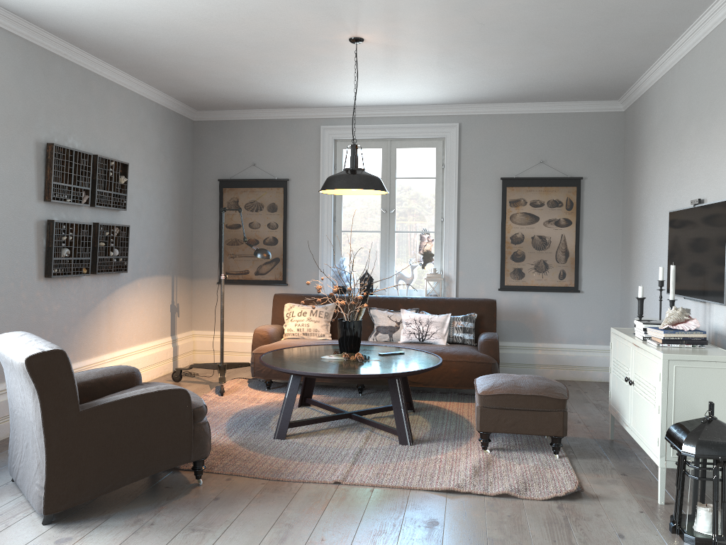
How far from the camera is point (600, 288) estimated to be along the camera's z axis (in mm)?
6209

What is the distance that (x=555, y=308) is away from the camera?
628 centimetres

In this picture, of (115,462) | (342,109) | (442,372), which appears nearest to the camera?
(115,462)

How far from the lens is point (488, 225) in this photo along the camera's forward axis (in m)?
6.37

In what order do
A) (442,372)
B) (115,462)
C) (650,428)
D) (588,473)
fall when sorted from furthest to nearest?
(442,372), (588,473), (650,428), (115,462)

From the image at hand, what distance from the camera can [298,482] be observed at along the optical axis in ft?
11.1

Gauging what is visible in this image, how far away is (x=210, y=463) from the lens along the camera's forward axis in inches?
143

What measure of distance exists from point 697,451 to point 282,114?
17.1 ft

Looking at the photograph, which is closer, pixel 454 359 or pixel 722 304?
pixel 722 304

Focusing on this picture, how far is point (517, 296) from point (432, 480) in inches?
129

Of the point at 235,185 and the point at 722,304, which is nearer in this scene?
the point at 722,304

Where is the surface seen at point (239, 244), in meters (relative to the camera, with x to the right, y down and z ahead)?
(-1.33, -0.26, 6.77)

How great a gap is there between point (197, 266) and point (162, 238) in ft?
2.51

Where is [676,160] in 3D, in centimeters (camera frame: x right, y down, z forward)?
(228, -78, 458)

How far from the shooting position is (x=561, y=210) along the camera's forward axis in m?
6.21

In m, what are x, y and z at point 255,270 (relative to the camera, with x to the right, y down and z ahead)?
(-1.16, 0.02, 6.76)

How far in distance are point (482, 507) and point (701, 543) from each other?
0.95 meters

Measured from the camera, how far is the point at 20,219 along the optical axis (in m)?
4.25

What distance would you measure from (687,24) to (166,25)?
11.2 feet

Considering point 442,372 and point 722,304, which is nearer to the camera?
point 722,304

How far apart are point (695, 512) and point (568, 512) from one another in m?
0.56

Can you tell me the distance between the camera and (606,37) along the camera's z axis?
14.2ft

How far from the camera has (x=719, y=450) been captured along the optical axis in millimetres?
2653
